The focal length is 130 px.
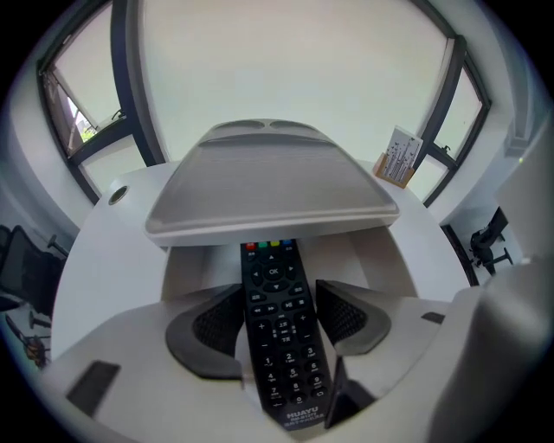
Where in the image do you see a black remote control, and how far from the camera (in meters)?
(278,330), 0.081 meters

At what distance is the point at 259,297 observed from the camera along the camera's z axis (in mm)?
94

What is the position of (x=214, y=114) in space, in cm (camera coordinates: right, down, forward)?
(-29.8, -49.6, 47.6)

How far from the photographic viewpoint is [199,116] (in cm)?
46.3

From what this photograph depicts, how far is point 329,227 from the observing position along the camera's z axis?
0.265 ft

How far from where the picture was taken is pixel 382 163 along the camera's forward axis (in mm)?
269

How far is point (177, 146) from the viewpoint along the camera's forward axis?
539 millimetres

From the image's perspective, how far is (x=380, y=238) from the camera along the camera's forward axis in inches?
4.04

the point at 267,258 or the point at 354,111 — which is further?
the point at 354,111

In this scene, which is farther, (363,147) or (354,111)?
(363,147)

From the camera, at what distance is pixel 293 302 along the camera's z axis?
9.3 cm

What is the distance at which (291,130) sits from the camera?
184 mm

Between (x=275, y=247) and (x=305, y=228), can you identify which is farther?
(x=275, y=247)

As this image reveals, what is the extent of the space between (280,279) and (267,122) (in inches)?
9.90

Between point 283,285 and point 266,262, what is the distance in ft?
0.076

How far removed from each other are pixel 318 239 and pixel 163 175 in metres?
0.376

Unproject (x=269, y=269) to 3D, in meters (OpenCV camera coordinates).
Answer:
(-0.007, 0.040, 0.103)

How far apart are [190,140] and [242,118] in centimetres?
29.2
